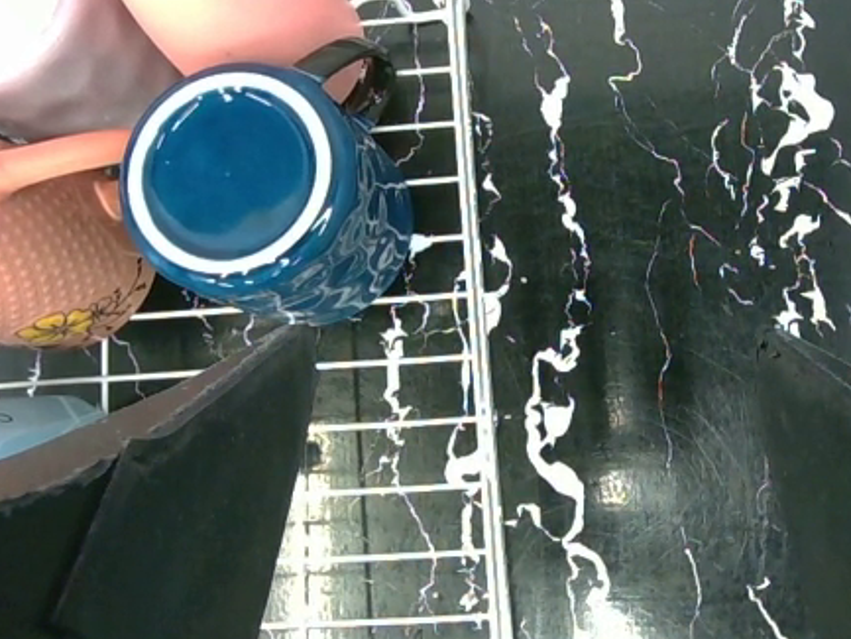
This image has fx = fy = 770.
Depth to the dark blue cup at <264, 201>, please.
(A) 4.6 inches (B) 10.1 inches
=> B
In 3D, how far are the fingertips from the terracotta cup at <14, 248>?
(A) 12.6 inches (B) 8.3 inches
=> B
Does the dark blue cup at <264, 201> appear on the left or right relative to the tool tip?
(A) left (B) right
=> A
